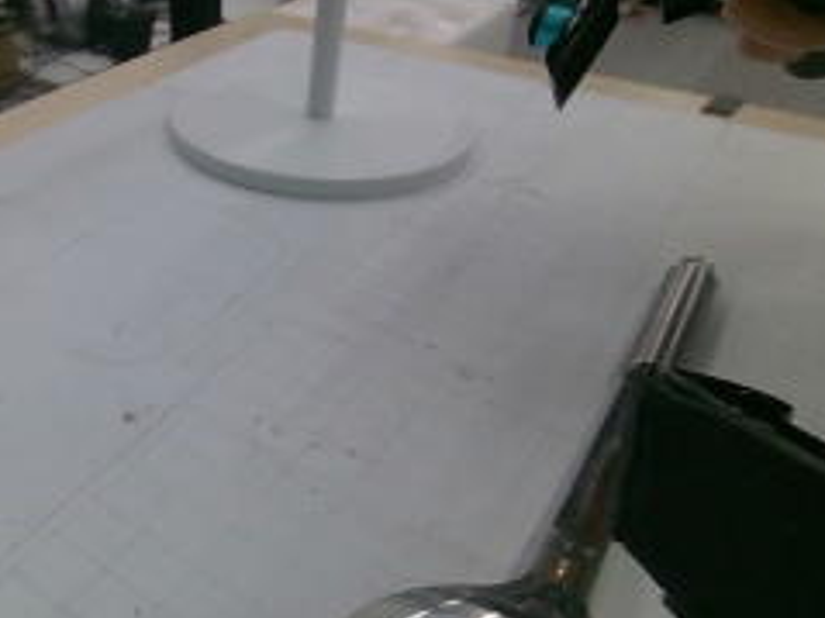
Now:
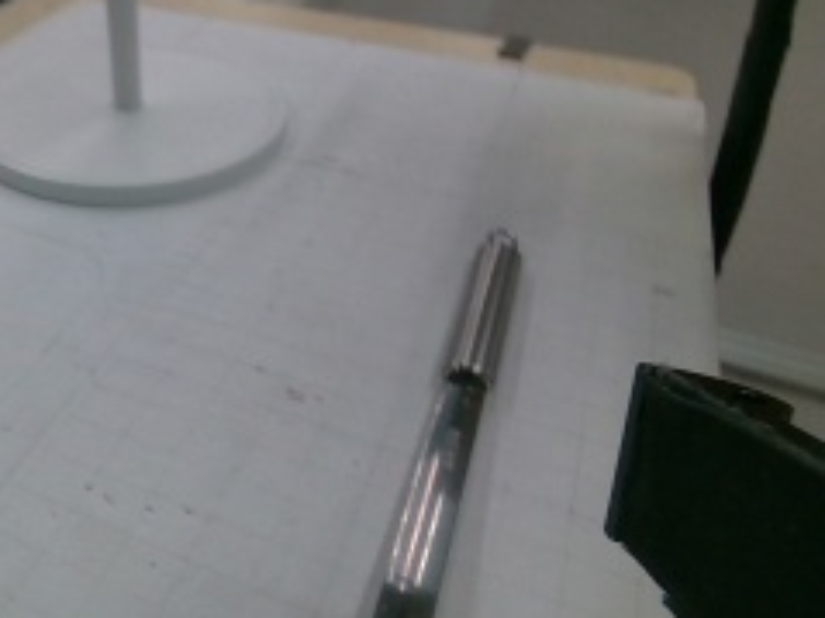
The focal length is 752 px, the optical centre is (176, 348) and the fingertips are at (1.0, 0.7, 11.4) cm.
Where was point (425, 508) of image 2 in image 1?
[594, 483]
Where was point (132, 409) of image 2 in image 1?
[304, 362]
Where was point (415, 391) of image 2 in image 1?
[591, 386]
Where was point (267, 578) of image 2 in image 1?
[425, 520]
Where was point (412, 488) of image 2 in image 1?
[579, 466]
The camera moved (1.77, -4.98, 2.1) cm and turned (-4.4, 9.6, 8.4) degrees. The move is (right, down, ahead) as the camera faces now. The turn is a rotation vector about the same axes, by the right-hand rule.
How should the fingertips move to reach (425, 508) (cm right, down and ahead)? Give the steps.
Same point in image 1: (594, 483)
Lens distortion: small
Corrected for the turn = (594, 483) rotated by (4.4, -9.6, -8.4) degrees = (449, 368)
Parallax in y = 368 - 508 = -140 px
Pixels from centre = 368 - 348 = 20 px
Depth = (focal length * move down - pixels from centre * move ahead) / parallax = (752 * (-4.98) - 20 * 2.1) / (-140) = (-3744.96 - 42) / (-140) = -3786.96 / (-140) = 27.0 cm
Right of the camera = (x - centre x) * depth / focal length = (425 - 176) * 27.0 / 752 = 8.9 cm
Down from the camera = (y - centre y) * depth / focal length = (508 - 348) * 27.0 / 752 = 5.7 cm
From the fingertips = (right, down, depth) - fingertips = (8.9, 5.7, 27.0) - (1.0, 0.7, 11.4) = (7.9, 5.0, 15.6) cm
Between the fingers? no
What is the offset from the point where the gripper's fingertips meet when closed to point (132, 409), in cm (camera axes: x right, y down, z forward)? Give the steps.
Same point in image 1: (304, 362)
Lens distortion: small
Corrected for the turn = (304, 362) rotated by (4.4, -9.6, -8.4) degrees = (174, 295)
Parallax in y = 295 - 409 = -114 px
Pixels from centre = 295 - 348 = -53 px
Depth = (focal length * move down - pixels from centre * move ahead) / parallax = (752 * (-4.98) - (-53) * 2.1) / (-114) = (-3744.96 - (-111.3)) / (-114) = -3633.66 / (-114) = 31.9 cm
Right of the camera = (x - centre x) * depth / focal length = (132 - 176) * 31.9 / 752 = -1.9 cm
Down from the camera = (y - centre y) * depth / focal length = (409 - 348) * 31.9 / 752 = 2.6 cm
From the fingertips = (right, down, depth) - fingertips = (-1.9, 2.6, 31.9) - (1.0, 0.7, 11.4) = (-2.9, 1.9, 20.5) cm
Between the fingers? no
